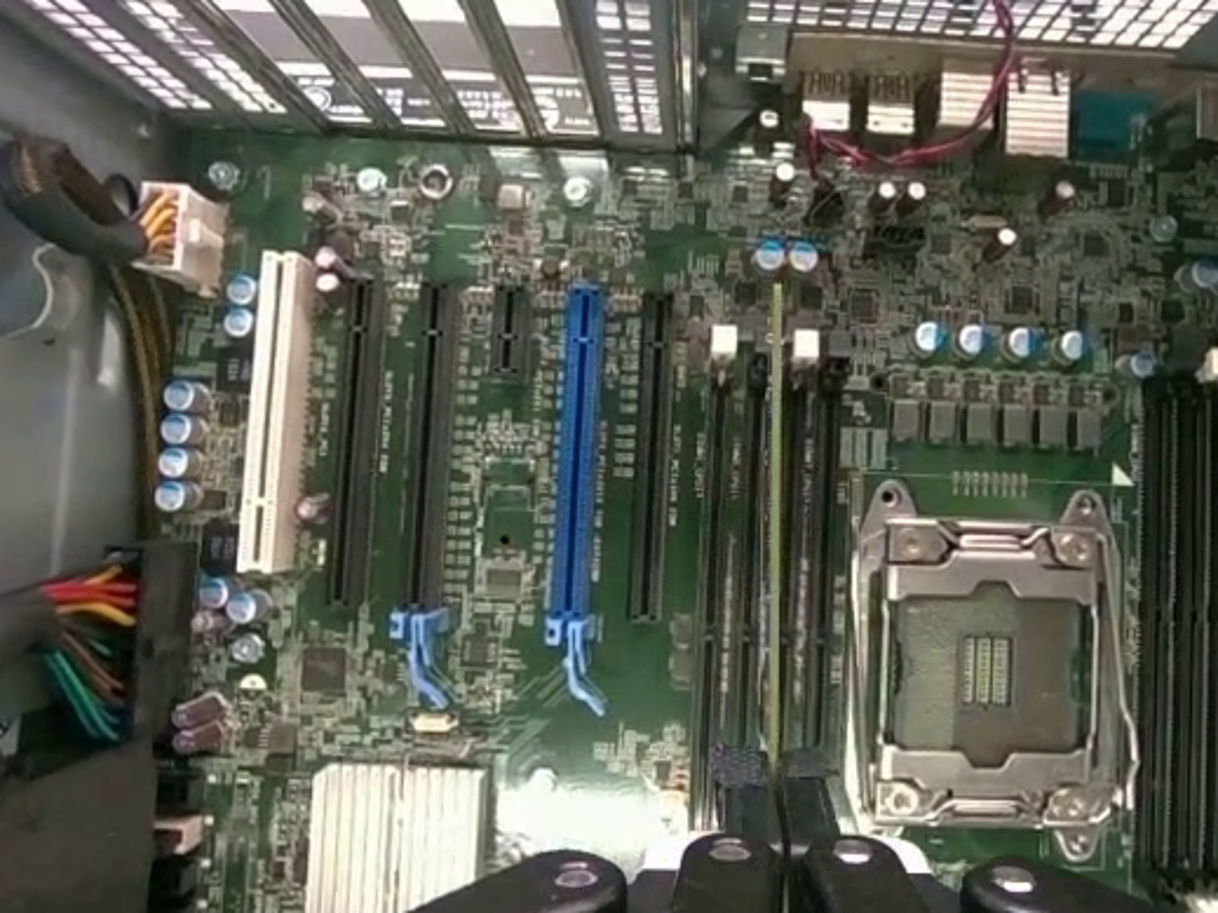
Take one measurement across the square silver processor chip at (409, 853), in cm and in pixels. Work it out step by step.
Physical size ≈ 4.5 cm
Edges: (310, 849), (481, 856)
Apparent size = √((481 - 310)² + (856 - 849)²) = 171 px
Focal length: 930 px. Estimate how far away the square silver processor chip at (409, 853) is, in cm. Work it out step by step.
Distance from the camera = focal length · physical size / apparent size = 930 · 4.5 / 171 = 24.5 cm
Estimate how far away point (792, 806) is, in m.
0.119
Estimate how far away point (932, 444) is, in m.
0.261
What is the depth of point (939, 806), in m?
0.251
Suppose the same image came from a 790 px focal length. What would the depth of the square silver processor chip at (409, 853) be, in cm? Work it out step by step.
Distance from the camera = focal length · physical size / apparent size = 790 · 4.5 / 171 = 20.8 cm
